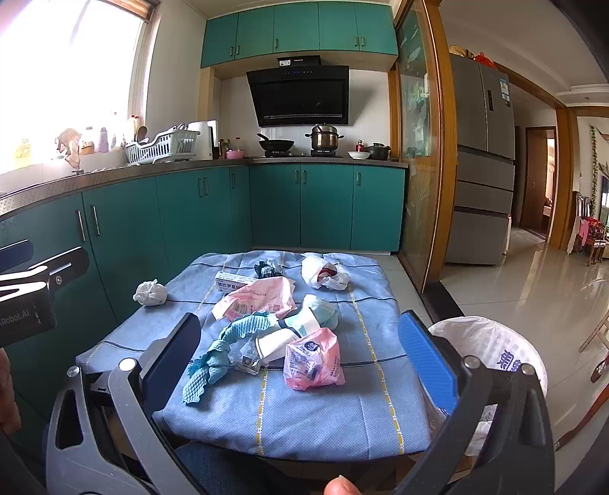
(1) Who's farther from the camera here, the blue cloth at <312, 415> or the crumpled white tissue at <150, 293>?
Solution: crumpled white tissue
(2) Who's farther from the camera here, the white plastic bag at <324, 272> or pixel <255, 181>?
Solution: pixel <255, 181>
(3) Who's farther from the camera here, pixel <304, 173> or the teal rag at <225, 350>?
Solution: pixel <304, 173>
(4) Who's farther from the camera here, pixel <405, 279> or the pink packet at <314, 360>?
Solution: pixel <405, 279>
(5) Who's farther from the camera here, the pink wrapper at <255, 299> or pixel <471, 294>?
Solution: pixel <471, 294>
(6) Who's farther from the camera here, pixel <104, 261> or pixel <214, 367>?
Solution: pixel <104, 261>
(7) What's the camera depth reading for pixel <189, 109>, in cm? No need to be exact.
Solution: 162
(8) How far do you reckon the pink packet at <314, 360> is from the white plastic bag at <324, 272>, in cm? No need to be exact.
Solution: 25
